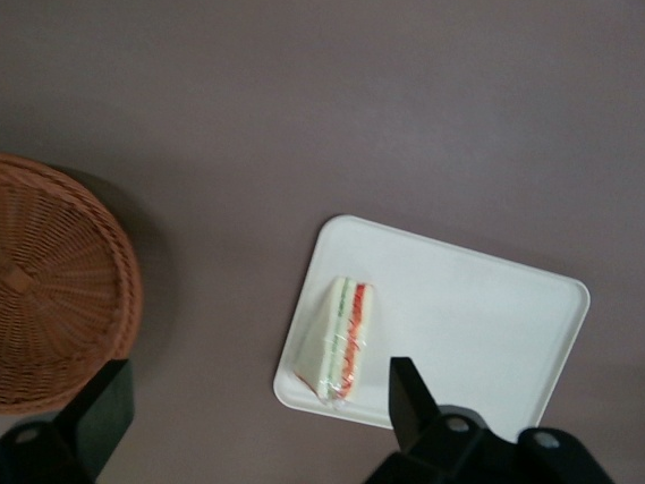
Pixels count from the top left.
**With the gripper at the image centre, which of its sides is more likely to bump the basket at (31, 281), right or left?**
Left.

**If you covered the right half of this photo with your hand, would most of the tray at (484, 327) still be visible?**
No.

